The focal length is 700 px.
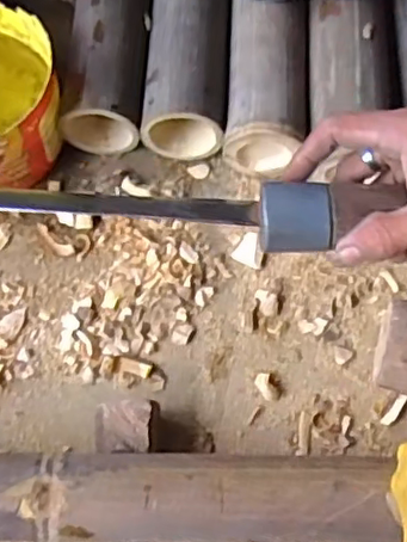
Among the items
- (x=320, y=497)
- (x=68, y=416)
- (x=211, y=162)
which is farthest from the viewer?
(x=211, y=162)

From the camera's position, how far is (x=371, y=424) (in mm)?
548

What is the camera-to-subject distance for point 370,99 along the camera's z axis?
572 mm

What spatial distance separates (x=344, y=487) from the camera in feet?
1.529

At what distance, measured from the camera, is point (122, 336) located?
571 millimetres

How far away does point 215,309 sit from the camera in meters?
0.585

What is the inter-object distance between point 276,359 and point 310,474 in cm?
11.8

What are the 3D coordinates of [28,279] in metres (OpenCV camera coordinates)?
(-0.148, 0.007, 0.591)

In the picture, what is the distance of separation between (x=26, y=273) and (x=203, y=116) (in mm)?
199

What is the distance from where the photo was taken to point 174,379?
1.850ft

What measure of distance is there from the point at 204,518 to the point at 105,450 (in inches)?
3.65

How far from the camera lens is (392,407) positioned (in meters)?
0.549

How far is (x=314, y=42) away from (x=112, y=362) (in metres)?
0.325

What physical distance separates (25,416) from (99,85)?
276mm

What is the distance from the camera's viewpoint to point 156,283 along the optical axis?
58.6 centimetres

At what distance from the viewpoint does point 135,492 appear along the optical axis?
1.489 ft

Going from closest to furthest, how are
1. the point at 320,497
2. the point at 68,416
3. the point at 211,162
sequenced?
the point at 320,497 → the point at 68,416 → the point at 211,162

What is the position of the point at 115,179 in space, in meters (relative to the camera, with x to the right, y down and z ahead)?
(-0.079, -0.082, 0.626)

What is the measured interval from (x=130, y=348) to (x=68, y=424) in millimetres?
76

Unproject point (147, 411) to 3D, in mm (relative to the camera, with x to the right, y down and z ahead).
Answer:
(-41, 102, 511)

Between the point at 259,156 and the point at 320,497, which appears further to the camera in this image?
the point at 259,156

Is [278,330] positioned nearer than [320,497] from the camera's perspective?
No
